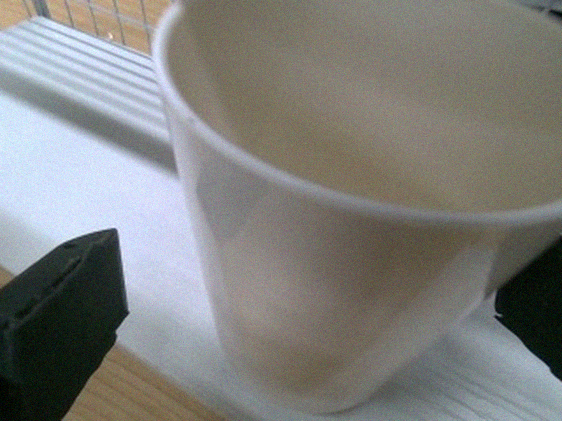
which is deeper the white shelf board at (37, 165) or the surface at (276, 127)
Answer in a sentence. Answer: As for the white shelf board at (37, 165) and the surface at (276, 127), the farther away is the white shelf board at (37, 165).
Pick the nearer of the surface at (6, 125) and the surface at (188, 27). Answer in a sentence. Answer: Of the surface at (6, 125) and the surface at (188, 27), the lower depth value goes to the surface at (188, 27).
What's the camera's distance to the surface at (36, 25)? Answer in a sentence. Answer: The camera is separated from the surface at (36, 25) by 263 mm.
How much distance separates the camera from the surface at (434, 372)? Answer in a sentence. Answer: The distance between the lens and the surface at (434, 372) is 132 mm.
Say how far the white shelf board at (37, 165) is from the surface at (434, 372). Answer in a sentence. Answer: distance from the white shelf board at (37, 165) to the surface at (434, 372) is roughly 193 mm
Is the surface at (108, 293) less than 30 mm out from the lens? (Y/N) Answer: N
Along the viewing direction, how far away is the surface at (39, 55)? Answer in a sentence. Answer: The surface at (39, 55) has a depth from the camera of 240 mm.
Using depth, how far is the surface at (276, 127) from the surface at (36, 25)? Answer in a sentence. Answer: The real-world distance between the surface at (276, 127) and the surface at (36, 25) is approximately 254 mm.
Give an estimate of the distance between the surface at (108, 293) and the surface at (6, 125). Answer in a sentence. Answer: The vector from the surface at (108, 293) to the surface at (6, 125) has a length of 175 mm.
